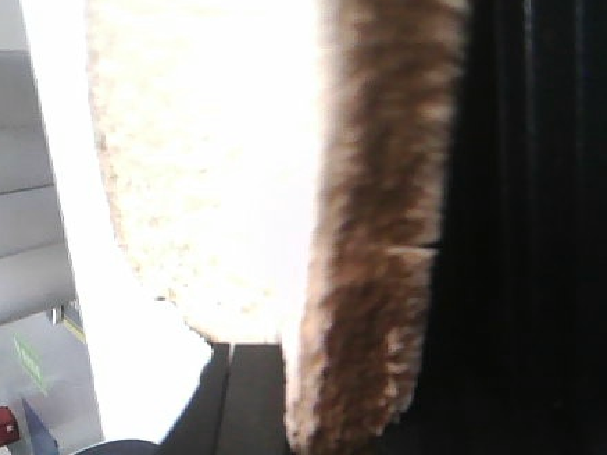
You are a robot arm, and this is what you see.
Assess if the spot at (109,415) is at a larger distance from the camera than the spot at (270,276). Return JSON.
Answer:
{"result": true}
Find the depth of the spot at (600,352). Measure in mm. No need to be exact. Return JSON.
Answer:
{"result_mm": 98}
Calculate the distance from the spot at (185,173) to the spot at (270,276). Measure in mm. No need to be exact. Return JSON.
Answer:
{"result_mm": 33}
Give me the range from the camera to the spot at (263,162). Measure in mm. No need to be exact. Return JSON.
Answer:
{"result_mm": 111}
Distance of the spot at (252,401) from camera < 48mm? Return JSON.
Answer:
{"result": false}
